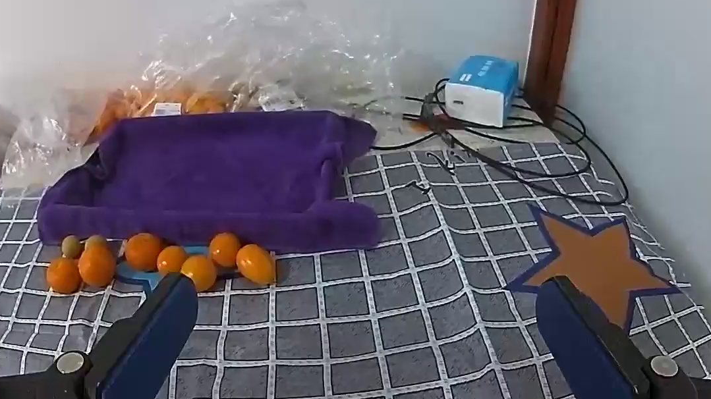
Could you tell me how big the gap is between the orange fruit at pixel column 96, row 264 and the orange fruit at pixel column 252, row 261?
13.1 cm
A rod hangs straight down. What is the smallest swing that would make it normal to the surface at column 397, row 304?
0 degrees
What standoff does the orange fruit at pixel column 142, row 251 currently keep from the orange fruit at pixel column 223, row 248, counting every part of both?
5.4 cm
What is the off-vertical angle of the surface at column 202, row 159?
90 degrees
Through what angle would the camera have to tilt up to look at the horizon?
42 degrees
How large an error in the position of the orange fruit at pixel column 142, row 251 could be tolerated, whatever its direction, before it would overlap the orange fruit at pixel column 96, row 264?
1.4 cm
